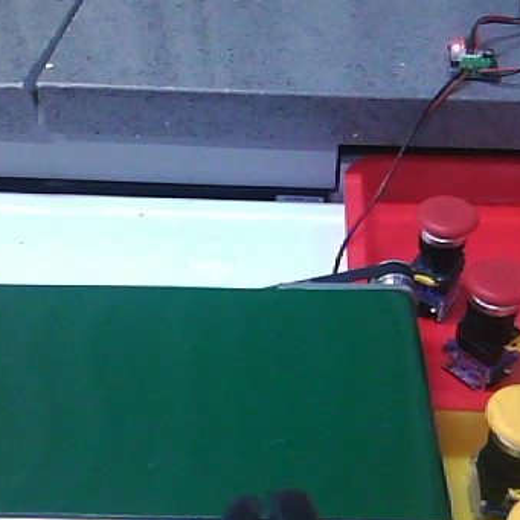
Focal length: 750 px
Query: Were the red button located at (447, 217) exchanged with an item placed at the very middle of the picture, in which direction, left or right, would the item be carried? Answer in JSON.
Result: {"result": "right"}
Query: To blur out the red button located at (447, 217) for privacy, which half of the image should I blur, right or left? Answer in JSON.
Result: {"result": "right"}
